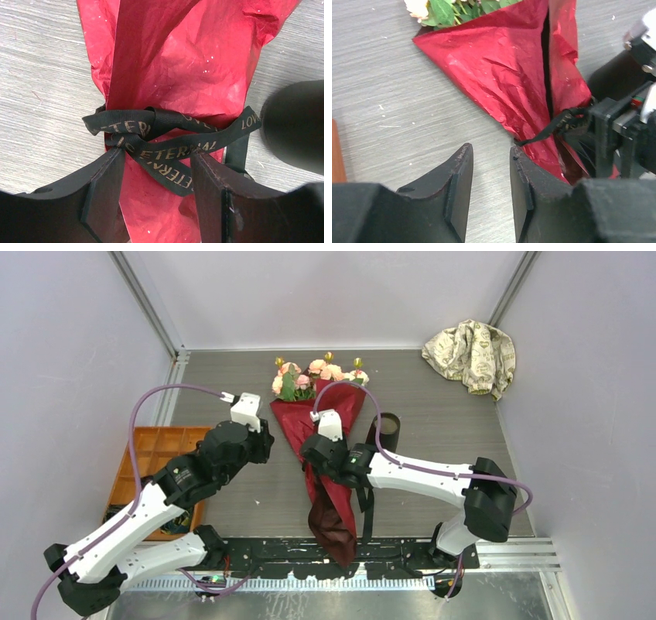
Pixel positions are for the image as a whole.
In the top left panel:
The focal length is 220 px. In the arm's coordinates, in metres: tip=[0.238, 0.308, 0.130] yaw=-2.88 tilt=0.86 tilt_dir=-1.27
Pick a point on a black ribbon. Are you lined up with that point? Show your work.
Black ribbon: at (171, 146)
Spot straight below the gripper: (155, 150)
Offset right in the image ~ 0.011 m
Offset up in the image ~ 0.003 m
Image right, in the arm's axes = (cos(yaw), sin(yaw)) = (cos(-2.88), sin(-2.88)) = (-0.966, -0.259)
Image up, in the arm's axes = (-sin(yaw), cos(yaw)) = (0.259, -0.966)
Move = offset right * image right + offset up * image up = 0.011 * (-0.966, -0.259) + 0.003 * (0.259, -0.966) = (-0.010, -0.006) m
Goal = tip + move = (0.238, 0.308) + (-0.010, -0.006) = (0.228, 0.302) m
Length of the move = sqrt((-0.010)**2 + (-0.006)**2) = 0.012 m
Lined up (within 0.02 m)? 0.012 < 0.02, so yes
